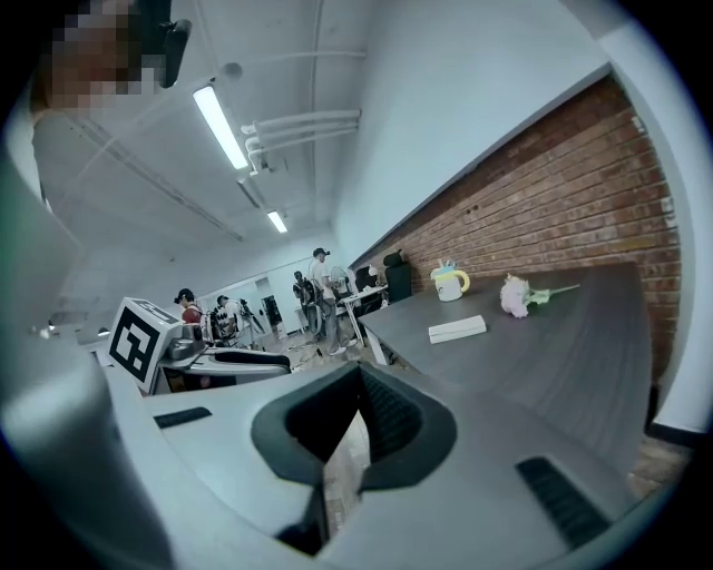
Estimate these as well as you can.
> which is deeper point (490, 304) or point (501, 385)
point (490, 304)
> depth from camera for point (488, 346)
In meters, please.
0.33
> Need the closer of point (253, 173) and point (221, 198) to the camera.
point (253, 173)
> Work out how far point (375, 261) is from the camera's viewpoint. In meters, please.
3.03
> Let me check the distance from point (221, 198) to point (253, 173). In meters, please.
1.48
